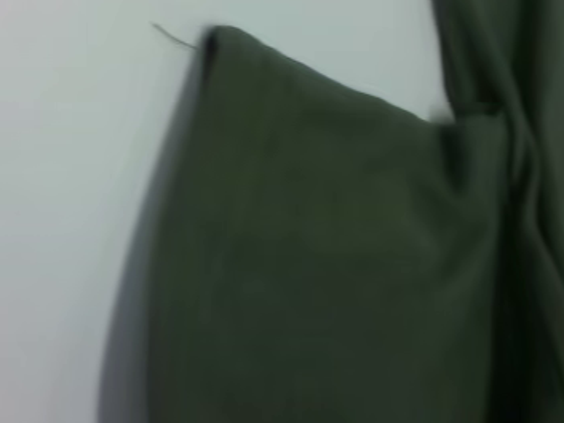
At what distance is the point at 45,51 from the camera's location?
19.1 centimetres

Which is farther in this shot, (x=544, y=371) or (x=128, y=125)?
(x=544, y=371)

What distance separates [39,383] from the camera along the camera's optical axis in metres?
0.175

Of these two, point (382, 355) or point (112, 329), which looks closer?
point (112, 329)

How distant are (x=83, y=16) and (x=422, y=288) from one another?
107 millimetres

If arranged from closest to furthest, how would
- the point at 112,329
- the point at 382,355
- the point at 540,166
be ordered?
1. the point at 112,329
2. the point at 382,355
3. the point at 540,166

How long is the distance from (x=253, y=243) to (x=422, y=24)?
0.096 m

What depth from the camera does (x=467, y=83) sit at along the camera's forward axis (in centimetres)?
27.5

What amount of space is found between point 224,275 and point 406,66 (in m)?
0.091

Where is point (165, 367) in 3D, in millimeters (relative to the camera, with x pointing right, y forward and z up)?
(-23, 193, -31)

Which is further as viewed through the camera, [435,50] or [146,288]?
[435,50]

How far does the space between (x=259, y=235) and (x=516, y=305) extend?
0.258ft

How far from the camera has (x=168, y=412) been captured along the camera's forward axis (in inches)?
7.54

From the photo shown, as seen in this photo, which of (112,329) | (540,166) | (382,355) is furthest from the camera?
(540,166)

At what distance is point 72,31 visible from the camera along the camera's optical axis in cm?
19.7

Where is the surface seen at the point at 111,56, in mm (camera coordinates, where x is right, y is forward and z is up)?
(-36, 202, 33)

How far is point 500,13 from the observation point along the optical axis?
296 mm

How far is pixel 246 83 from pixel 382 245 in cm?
5.2

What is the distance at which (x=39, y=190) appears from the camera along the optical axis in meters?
0.183

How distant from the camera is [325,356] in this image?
0.725ft

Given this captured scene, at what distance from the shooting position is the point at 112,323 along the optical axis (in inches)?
7.39

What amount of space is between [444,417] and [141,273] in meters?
0.088

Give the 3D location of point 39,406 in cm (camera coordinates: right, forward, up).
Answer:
(-4.4, 17.4, -3.5)
